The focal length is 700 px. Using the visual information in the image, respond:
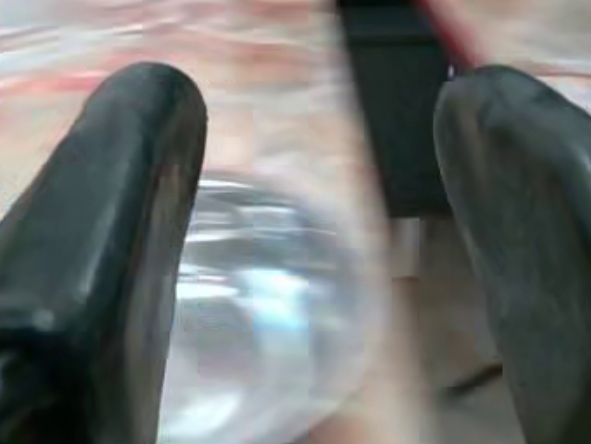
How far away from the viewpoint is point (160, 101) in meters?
0.08

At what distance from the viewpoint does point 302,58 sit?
0.51 metres

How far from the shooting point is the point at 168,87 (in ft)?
0.28

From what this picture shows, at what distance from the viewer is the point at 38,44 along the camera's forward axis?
53.2 cm

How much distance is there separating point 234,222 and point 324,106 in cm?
19.0

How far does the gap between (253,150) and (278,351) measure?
182mm

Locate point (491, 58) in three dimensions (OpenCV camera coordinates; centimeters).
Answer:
(13.3, -11.2, 46.8)

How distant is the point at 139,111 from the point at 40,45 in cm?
50.1

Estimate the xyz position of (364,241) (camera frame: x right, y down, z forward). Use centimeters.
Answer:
(3.0, 0.8, 30.3)

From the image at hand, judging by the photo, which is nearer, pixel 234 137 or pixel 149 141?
pixel 149 141

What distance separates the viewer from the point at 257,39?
542 mm

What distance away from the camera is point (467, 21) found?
1.770 feet

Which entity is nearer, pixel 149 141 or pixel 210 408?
pixel 149 141

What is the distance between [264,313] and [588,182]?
0.579 ft

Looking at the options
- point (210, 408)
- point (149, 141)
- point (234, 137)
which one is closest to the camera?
point (149, 141)

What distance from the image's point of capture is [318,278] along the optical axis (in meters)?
0.23

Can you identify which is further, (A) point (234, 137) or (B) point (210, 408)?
(A) point (234, 137)

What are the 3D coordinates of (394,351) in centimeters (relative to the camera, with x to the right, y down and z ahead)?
(3.4, 4.5, 24.6)

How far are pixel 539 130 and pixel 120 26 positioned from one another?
0.55m

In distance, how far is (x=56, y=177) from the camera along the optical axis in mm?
65

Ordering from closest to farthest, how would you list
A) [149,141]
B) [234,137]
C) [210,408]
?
1. [149,141]
2. [210,408]
3. [234,137]

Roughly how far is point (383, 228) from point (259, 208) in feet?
0.25

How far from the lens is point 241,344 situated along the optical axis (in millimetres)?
228
